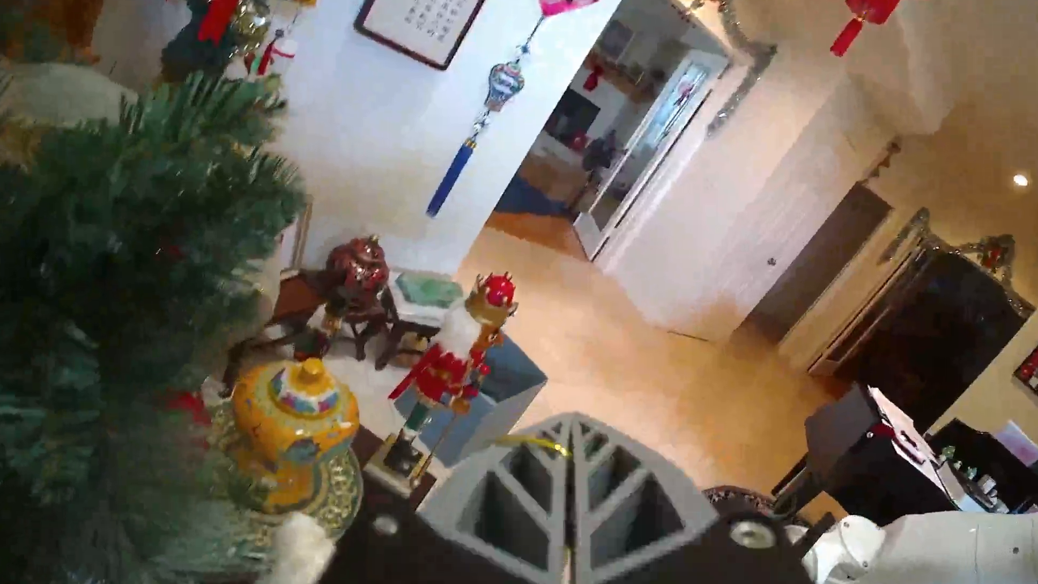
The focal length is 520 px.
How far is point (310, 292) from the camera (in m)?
1.659
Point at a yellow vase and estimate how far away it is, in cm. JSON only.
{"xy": [294, 411], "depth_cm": 56.8}
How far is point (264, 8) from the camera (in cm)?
89.1
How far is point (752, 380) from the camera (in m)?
4.455
